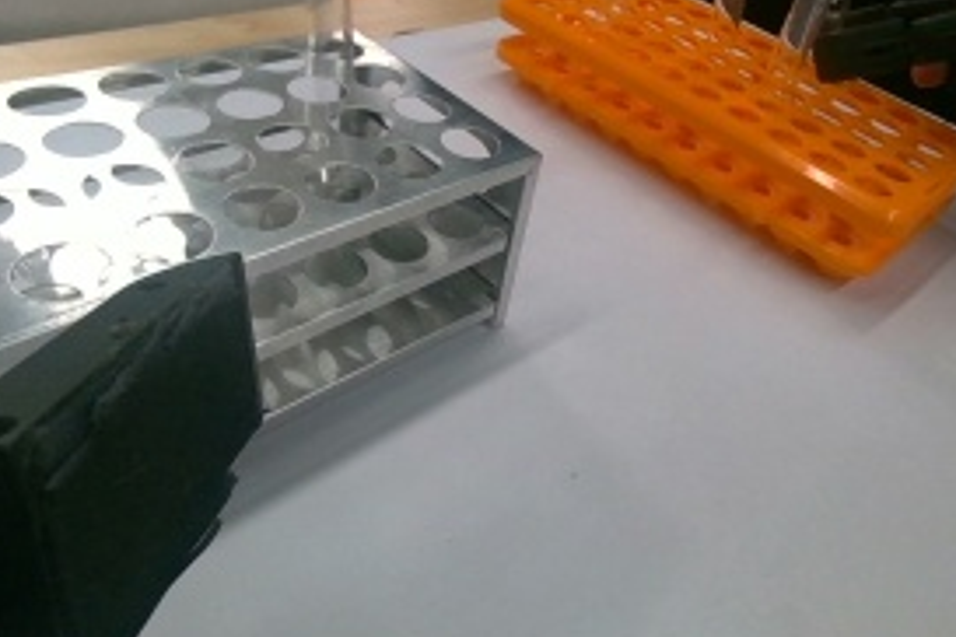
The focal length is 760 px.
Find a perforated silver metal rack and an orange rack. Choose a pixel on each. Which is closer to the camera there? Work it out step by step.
Perforated silver metal rack: at (5, 197), depth ≈ 17.5 cm
Orange rack: at (835, 169), depth ≈ 33.6 cm
Depths: 17.5 < 33.6
Closer to the camera: perforated silver metal rack
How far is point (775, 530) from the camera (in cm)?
23.5
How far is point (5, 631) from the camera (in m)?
0.058
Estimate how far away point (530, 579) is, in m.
0.207
